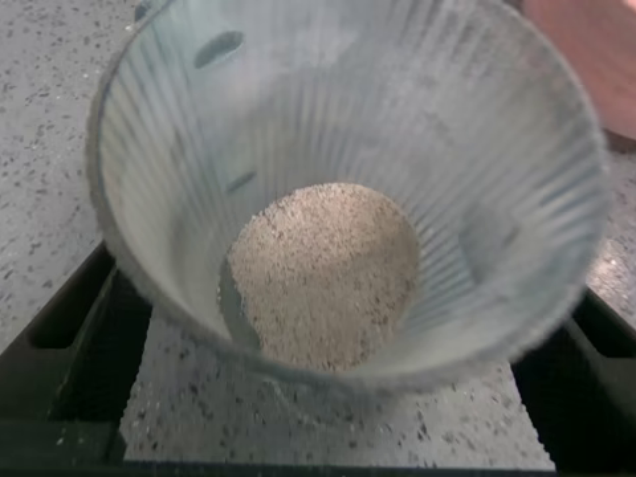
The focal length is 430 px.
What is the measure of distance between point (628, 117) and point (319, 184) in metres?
0.12

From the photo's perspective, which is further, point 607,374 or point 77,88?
point 77,88

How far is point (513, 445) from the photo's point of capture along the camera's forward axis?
0.514 feet

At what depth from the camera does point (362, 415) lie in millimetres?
154

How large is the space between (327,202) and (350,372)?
7.0cm

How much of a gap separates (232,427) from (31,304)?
9.0 centimetres

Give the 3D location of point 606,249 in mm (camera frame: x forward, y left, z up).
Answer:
(192, -122, -5)

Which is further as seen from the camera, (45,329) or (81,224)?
(81,224)

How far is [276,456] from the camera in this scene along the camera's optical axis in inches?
5.72

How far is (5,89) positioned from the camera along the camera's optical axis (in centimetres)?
18.9

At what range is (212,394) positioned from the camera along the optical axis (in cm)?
15.0

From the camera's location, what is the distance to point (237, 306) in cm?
16.4

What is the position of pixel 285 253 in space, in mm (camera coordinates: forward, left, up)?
(174, 14, -6)

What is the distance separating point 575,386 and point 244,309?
11.0cm

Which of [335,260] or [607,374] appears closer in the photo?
[607,374]

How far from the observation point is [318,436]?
0.491 feet

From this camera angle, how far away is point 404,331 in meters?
0.16

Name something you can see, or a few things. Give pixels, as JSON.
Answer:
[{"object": "cup", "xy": [343, 119]}]
